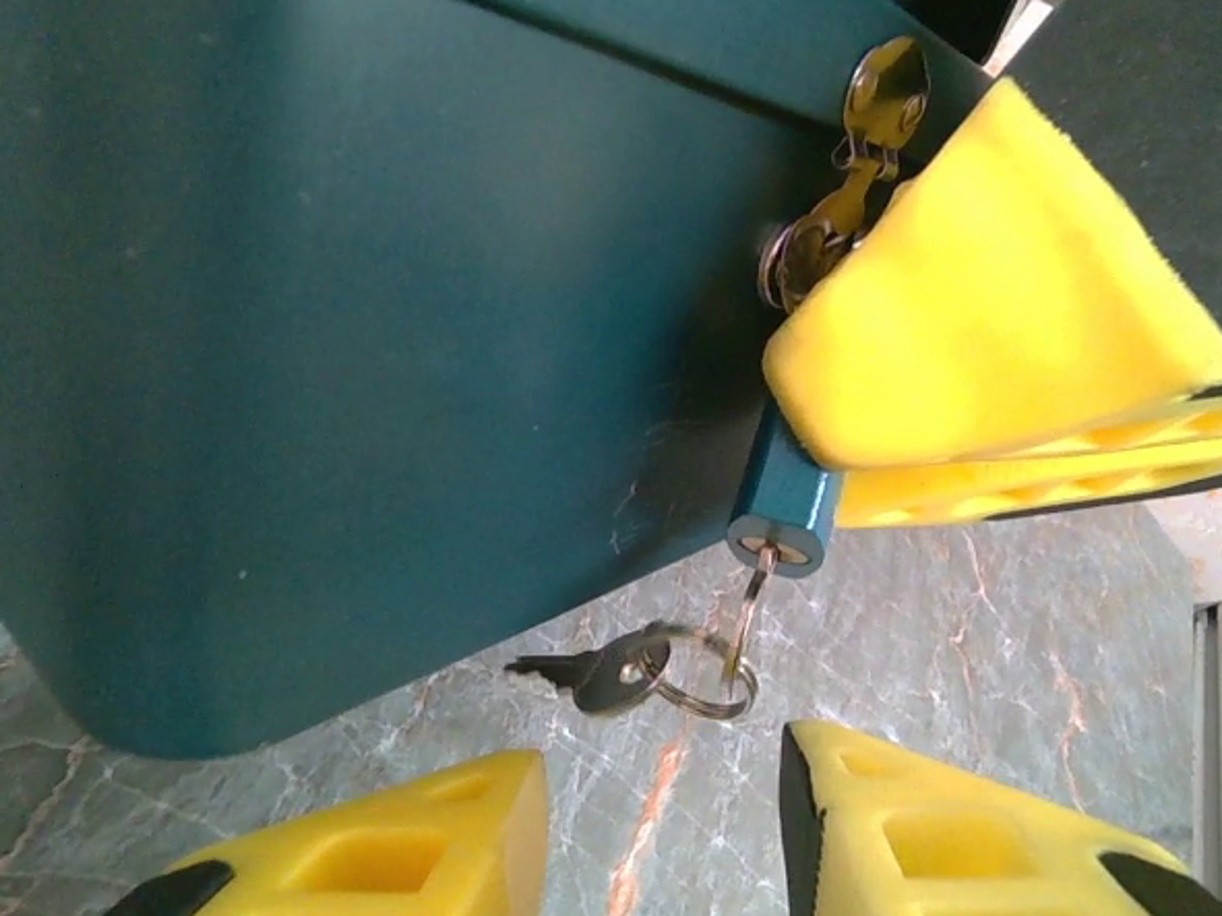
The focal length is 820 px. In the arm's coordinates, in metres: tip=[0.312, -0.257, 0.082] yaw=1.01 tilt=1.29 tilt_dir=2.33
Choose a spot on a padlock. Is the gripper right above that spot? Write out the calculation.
Padlock: at (784, 509)
Where the gripper would land: (389, 898)
Gap right in the image: about -0.009 m (measured in the arm's xy plane; from this camera angle, the point appears right of the landing spot)
Gap up in the image: about 0.013 m
Image right, in the arm's axes = (cos(yaw), sin(yaw)) = (cos(1.01), sin(1.01)) = (0.532, 0.847)
Image up, in the arm's axes = (-sin(yaw), cos(yaw)) = (-0.847, 0.532)
Move = gap right * image right + gap up * image up = -0.009 * (0.532, 0.847) + 0.013 * (-0.847, 0.532) = (-0.016, -0.001) m
Target = tip + move = (0.312, -0.257) + (-0.016, -0.001) = (0.296, -0.258) m
Distance to move = sqrt((-0.016)^2 + (-0.001)^2) = 0.016 m
Lined up (within 0.02 m)? 0.016 < 0.02, so yes
